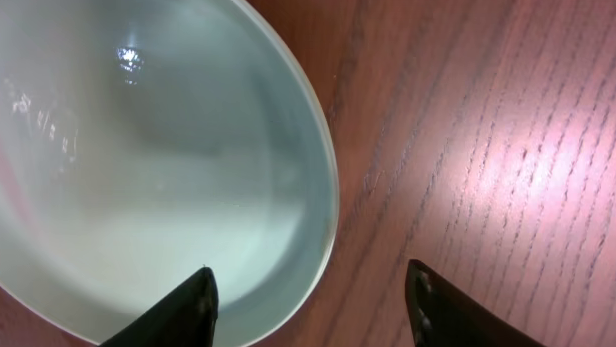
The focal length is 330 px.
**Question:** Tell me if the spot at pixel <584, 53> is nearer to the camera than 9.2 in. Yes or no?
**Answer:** yes

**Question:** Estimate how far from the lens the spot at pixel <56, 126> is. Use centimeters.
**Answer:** 15 cm

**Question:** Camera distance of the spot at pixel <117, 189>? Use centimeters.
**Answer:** 16 cm

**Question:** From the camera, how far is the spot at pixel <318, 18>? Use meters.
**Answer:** 0.13 m

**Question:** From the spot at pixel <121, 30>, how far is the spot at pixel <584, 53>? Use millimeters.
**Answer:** 178 mm

